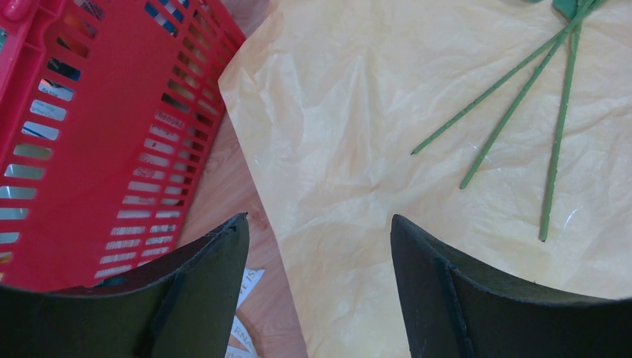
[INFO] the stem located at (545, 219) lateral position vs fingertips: Right 20cm
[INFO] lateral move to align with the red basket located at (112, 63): Left 17cm
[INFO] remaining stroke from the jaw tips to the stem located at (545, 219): 7cm
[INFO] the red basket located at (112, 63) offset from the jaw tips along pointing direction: 15cm
